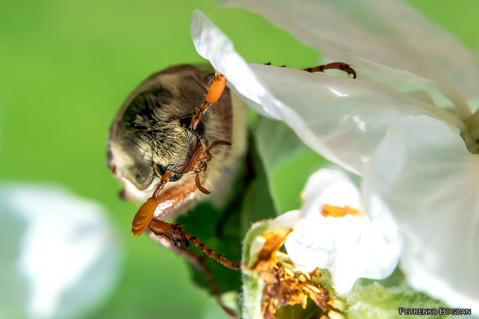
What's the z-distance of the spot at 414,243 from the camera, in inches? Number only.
2.1
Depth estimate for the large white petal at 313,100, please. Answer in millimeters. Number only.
60
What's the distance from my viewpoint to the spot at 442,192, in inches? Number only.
2.3
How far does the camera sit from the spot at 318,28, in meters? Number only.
0.067
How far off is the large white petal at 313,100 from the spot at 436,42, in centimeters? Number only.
1.8
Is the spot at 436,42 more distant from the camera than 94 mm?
nope
